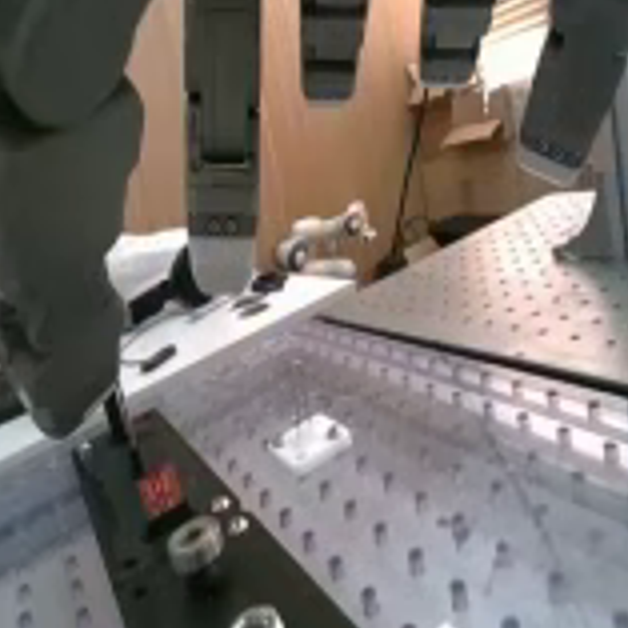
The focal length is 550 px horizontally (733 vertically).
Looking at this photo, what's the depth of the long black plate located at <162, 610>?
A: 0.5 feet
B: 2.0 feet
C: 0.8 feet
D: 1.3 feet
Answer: C: 0.8 feet
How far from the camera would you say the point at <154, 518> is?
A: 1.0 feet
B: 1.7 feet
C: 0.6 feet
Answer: A: 1.0 feet
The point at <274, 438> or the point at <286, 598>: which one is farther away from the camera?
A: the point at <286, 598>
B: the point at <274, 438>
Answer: B: the point at <274, 438>
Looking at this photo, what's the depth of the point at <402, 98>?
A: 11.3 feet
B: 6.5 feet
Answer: A: 11.3 feet
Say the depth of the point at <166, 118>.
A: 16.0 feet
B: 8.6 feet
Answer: B: 8.6 feet
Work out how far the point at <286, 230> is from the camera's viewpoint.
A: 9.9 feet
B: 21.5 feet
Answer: A: 9.9 feet
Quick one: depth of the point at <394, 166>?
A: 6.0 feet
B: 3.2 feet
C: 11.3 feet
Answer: C: 11.3 feet
